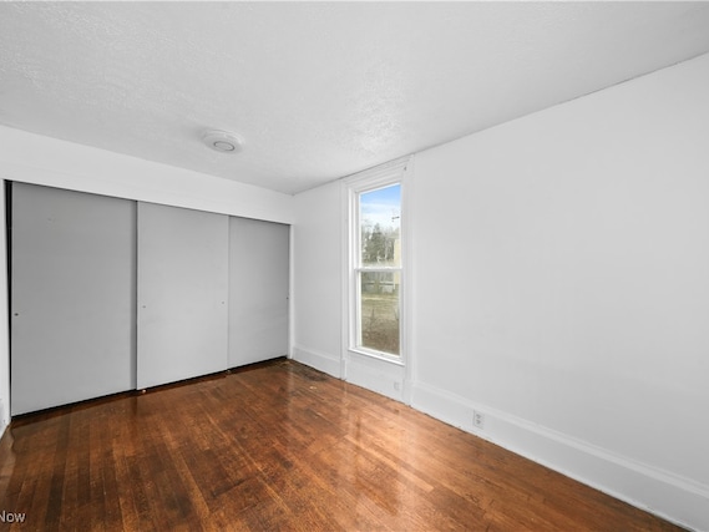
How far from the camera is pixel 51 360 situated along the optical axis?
2.63 meters

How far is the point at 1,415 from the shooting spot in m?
2.33

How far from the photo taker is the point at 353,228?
3555 mm

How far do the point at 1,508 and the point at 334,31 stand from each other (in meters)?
3.04

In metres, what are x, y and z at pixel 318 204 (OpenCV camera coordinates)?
(-0.49, -0.82, 3.94)

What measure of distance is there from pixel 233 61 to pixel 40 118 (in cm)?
187

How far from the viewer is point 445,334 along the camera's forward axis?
2.59m

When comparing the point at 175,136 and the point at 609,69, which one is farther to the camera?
the point at 175,136

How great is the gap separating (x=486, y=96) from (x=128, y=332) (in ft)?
12.7

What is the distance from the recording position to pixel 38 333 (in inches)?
101

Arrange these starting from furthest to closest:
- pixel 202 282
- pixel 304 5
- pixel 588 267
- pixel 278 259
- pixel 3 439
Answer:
pixel 278 259
pixel 202 282
pixel 3 439
pixel 588 267
pixel 304 5

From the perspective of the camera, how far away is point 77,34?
143 centimetres

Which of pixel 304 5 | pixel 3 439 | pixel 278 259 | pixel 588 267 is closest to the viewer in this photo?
pixel 304 5

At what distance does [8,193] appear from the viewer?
249cm

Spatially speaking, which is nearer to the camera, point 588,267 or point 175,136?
point 588,267

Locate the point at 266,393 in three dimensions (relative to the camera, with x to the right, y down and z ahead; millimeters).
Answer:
(-944, 1357, 3109)

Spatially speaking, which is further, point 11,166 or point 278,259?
point 278,259

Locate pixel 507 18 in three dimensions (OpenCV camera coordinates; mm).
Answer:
(697, -1127, 1324)

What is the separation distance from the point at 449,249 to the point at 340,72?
1592 millimetres

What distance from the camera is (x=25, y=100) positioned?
201 cm

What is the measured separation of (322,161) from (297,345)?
2.62 metres

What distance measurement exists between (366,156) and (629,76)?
1917 mm

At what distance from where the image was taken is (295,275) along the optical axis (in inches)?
168
